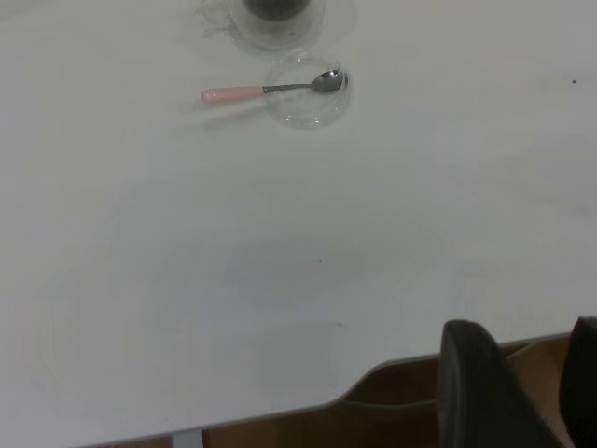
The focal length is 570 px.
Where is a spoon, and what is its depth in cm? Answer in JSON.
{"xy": [328, 83], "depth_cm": 57.7}
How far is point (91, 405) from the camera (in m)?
0.457
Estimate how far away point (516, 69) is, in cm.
57.9
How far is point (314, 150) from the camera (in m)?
0.550
